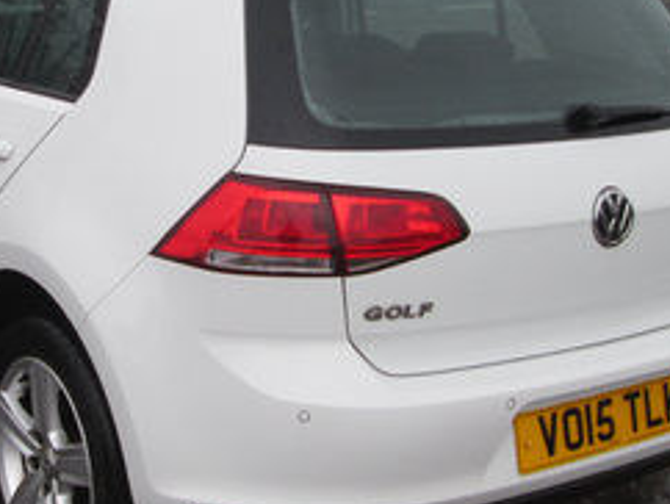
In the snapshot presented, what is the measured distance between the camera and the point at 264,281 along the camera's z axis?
2286 mm

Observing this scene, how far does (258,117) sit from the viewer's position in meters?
2.33

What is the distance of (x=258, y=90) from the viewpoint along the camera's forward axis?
234 centimetres

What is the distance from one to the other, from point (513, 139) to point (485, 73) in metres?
0.19

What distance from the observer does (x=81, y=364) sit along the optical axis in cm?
251

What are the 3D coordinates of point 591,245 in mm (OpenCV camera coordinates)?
(533, -17, 2592)

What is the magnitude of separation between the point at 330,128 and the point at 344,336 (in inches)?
15.9

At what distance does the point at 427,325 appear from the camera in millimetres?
2408

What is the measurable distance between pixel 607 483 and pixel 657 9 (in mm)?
1209

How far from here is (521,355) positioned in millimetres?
2545

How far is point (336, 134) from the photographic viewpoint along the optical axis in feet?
7.68

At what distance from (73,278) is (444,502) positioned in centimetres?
88

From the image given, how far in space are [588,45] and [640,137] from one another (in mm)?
258

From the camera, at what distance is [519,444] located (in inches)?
99.5

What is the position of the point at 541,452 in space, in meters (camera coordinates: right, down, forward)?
(0.42, 0.41, 2.57)

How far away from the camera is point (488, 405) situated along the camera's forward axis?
245 centimetres

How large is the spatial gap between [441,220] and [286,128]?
13.9 inches

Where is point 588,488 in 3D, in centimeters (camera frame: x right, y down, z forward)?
(54, 51, 271)
